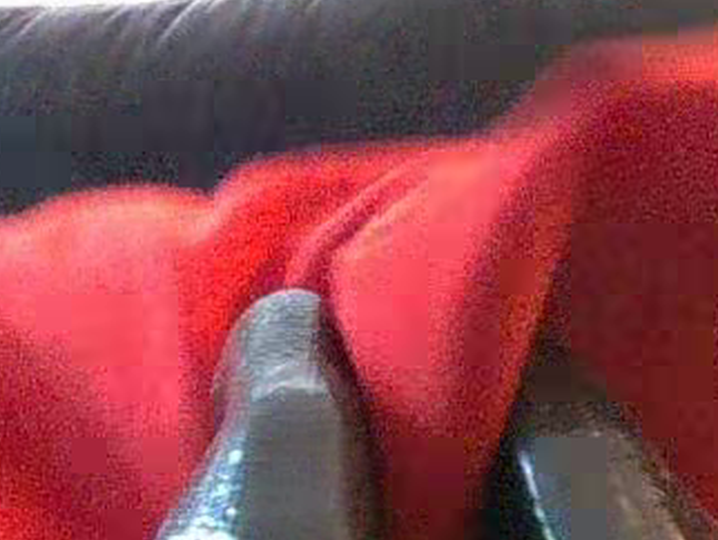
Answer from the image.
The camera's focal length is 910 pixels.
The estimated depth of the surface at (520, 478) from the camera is 6.1 cm.
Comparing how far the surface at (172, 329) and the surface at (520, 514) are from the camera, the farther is the surface at (172, 329).
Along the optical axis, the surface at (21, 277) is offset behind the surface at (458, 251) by 5.1 cm.
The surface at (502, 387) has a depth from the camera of 6.5 cm.
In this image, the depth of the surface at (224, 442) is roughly 6.1 cm.
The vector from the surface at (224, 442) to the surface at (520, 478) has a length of 2.0 cm.
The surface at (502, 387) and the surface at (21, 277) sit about 7.7 cm from each other.
